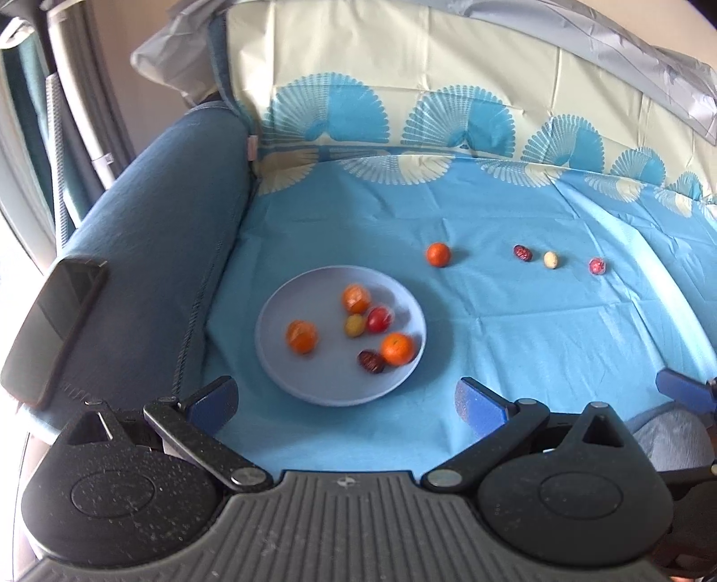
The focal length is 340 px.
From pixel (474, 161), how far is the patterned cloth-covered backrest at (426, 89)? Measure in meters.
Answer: 0.189 m.
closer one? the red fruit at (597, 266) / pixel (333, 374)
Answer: Pixel (333, 374).
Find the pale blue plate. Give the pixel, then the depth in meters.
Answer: (287, 371), 0.361 m
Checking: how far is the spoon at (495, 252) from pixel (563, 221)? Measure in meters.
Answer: Spoon not found.
